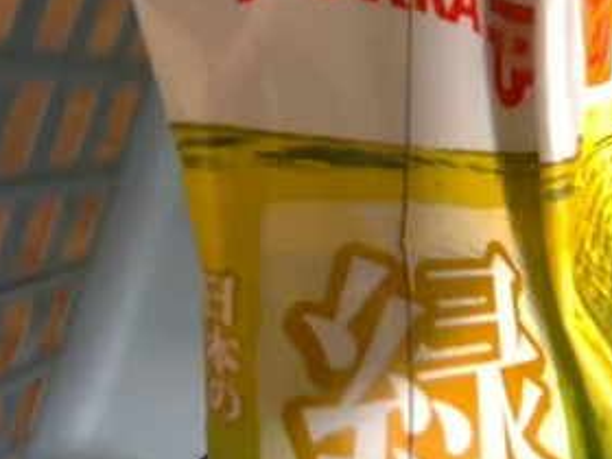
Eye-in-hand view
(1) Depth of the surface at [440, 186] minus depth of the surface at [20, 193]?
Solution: approx. -0.157 m
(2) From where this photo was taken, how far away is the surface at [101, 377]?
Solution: approx. 0.296 m
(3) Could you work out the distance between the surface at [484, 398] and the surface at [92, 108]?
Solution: approx. 0.197 m
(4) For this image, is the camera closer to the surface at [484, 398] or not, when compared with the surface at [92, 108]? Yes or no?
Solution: yes
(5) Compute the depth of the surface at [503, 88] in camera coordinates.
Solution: approx. 0.062 m
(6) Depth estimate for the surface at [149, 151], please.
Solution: approx. 0.267 m
